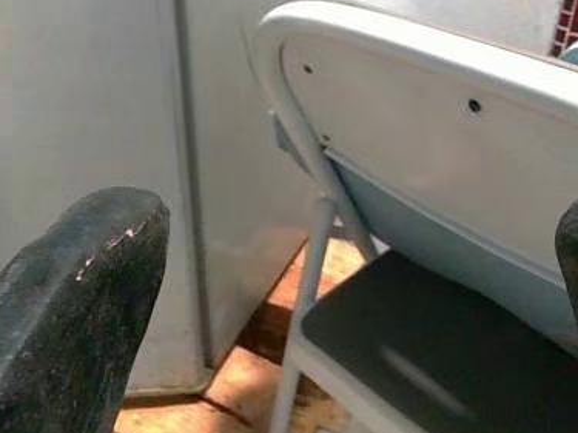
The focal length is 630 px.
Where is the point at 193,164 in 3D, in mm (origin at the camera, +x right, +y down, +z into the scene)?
(-99, -55, 640)

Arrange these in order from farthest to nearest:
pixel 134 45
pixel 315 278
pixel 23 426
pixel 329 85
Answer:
pixel 315 278, pixel 134 45, pixel 329 85, pixel 23 426

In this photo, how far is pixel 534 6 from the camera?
79.7 cm

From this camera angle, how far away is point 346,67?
15.62 inches

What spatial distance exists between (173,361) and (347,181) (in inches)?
13.78

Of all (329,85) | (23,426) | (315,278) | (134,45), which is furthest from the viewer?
(315,278)

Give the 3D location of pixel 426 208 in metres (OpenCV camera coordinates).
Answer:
(0.103, -0.006, 0.467)

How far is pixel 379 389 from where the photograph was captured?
56.7 cm

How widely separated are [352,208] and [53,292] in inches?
22.90

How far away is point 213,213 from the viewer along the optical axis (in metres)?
0.713

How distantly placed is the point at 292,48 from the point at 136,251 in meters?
0.365

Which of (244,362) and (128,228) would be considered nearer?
(128,228)

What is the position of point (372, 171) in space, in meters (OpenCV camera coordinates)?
(0.066, -0.036, 0.496)

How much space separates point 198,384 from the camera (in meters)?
0.806

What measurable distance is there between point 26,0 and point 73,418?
0.511 meters

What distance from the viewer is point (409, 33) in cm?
33.4

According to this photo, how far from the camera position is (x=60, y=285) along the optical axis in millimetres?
70

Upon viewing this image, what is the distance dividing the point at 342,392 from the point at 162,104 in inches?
12.64

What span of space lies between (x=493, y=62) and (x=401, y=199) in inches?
7.84

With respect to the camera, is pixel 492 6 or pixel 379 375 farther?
pixel 492 6

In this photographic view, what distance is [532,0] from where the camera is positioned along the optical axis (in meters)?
0.794

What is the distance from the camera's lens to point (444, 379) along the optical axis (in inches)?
22.04
